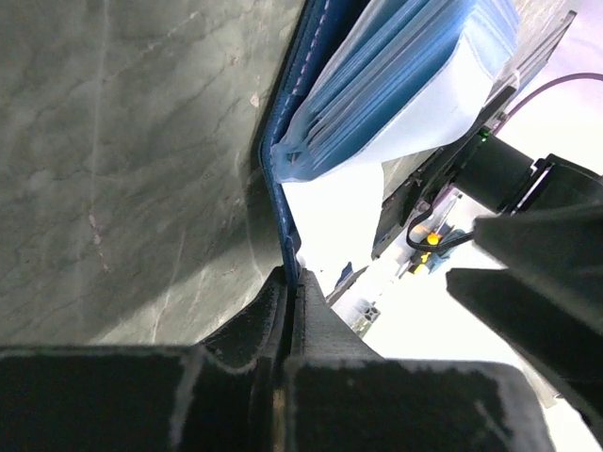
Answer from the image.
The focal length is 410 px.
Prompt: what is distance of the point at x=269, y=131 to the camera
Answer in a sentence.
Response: In this image, the depth of the point at x=269, y=131 is roughly 10.9 centimetres.

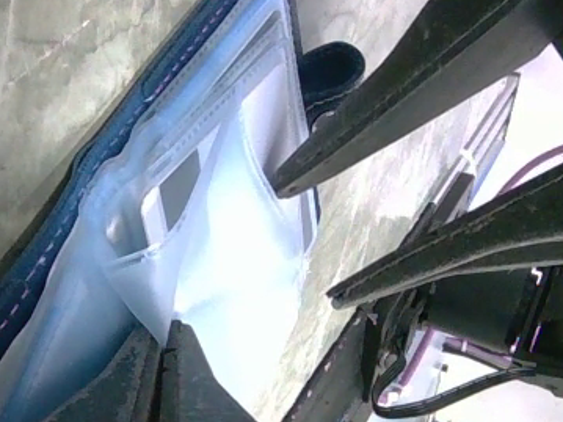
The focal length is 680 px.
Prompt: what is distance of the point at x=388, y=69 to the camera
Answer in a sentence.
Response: In this image, the depth of the point at x=388, y=69 is roughly 13.9 centimetres.

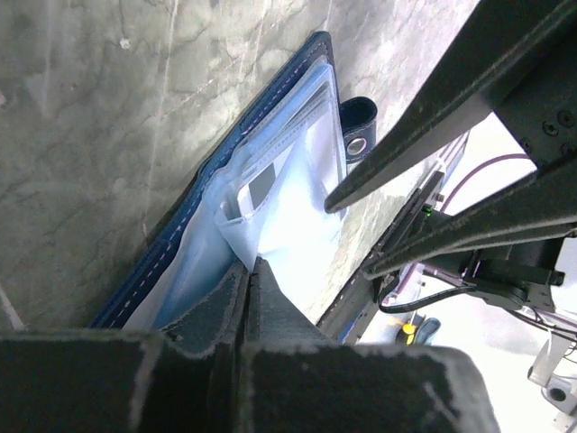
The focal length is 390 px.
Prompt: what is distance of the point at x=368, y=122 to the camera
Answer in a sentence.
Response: In this image, the depth of the point at x=368, y=122 is roughly 18.0 centimetres.

